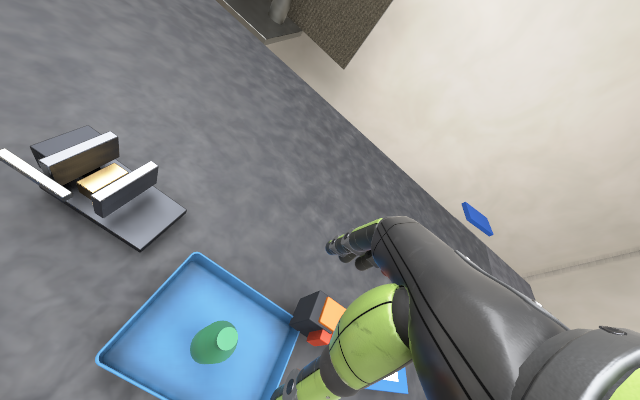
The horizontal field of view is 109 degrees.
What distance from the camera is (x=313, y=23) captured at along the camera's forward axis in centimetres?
119.7

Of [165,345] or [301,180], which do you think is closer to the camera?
[165,345]

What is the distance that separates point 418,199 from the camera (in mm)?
997

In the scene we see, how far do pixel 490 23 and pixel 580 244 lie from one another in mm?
1823

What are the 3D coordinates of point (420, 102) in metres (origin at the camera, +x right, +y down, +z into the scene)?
(0.693, -0.673, 1.597)

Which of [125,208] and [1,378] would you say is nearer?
[1,378]

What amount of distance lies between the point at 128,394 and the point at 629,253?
115.95 inches

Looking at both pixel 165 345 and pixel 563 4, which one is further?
pixel 563 4

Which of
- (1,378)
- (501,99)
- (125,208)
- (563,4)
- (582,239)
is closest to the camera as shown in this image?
(1,378)

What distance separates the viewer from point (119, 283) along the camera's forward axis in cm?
33.3

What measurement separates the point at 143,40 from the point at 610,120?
2.236 metres

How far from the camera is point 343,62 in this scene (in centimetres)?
126.1

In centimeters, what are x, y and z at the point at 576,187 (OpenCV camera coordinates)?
(176.4, -8.6, 159.3)

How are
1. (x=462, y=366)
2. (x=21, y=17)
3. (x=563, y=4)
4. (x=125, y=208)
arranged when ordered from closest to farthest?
(x=462, y=366) → (x=125, y=208) → (x=21, y=17) → (x=563, y=4)

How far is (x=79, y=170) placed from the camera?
1.067ft

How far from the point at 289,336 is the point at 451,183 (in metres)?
1.889

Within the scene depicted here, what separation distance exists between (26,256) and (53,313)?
8.3cm

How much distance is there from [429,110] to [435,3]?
0.582 metres

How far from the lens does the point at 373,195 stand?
32.17 inches

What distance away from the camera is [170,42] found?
637 mm

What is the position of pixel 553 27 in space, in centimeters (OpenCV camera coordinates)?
(119.3, -88.2, 118.3)

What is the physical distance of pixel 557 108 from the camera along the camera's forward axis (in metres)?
1.372

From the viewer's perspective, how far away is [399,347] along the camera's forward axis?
84 mm
